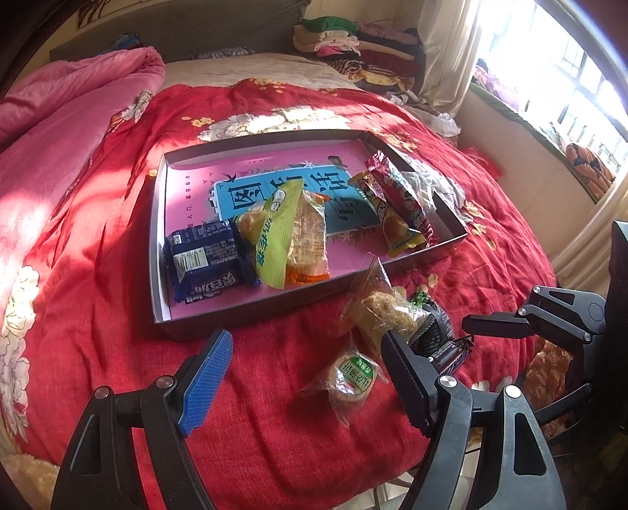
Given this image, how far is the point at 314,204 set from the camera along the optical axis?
219mm

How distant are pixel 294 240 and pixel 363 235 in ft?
0.265

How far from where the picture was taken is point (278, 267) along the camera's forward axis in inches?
6.69

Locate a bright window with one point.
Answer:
(569,71)

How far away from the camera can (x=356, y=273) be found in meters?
0.179

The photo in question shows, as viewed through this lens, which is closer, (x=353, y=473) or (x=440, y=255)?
(x=353, y=473)

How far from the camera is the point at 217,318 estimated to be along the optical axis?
0.501 feet

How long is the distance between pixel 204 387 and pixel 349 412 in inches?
4.39

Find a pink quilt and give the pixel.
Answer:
[79,102]

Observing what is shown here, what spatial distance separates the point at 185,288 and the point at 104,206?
0.179 m

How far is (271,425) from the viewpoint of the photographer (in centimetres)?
13.9

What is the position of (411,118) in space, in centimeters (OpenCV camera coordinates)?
(27.5, -40.3, 51.4)

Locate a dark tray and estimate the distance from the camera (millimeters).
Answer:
(251, 310), 161 millimeters

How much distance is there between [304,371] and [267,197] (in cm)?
18.0

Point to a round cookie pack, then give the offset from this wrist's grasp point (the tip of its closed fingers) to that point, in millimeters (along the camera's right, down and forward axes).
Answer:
[349,379], offset (27, 38, 16)

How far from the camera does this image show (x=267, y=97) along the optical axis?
46.3 cm

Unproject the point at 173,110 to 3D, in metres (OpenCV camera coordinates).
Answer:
(-0.280, -0.326, 0.363)

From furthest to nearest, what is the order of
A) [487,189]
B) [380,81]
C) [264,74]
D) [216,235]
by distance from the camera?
[380,81], [264,74], [487,189], [216,235]

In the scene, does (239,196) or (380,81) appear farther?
(380,81)

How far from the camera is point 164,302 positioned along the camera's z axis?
16.1 cm

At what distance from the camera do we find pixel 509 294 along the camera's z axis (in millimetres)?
222

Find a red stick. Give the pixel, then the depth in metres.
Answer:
(400,196), 0.213 metres
